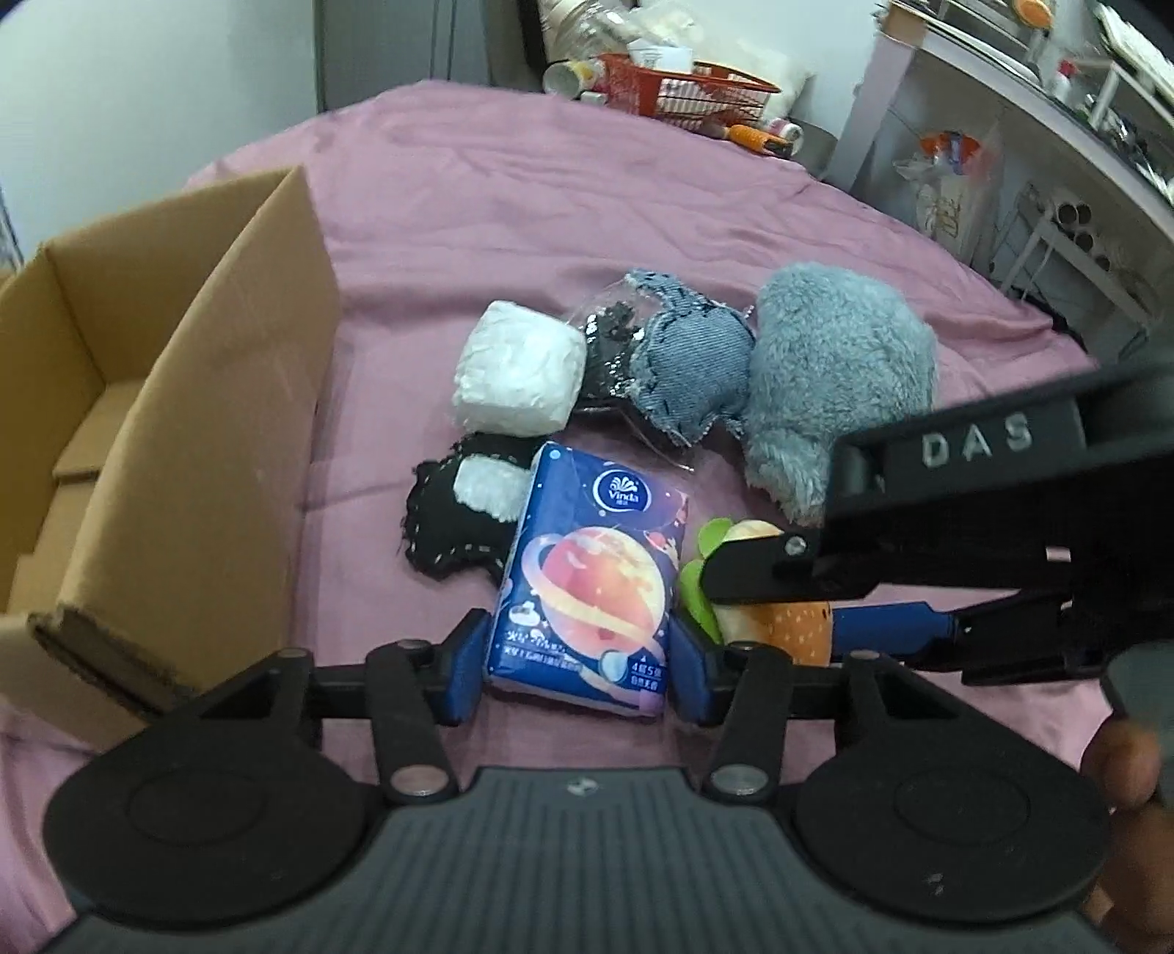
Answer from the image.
If you covered the right half of this photo with your hand, would most of the cardboard box near (148,415) still be visible?

yes

A hand sweeping in sideways from the left side of the frame would come level with which one first, the fluffy grey-blue plush or the blue tissue pack?

the blue tissue pack

To push the blue tissue pack closer to the fluffy grey-blue plush, which way in the camera image should the gripper shove it, left or right?

right

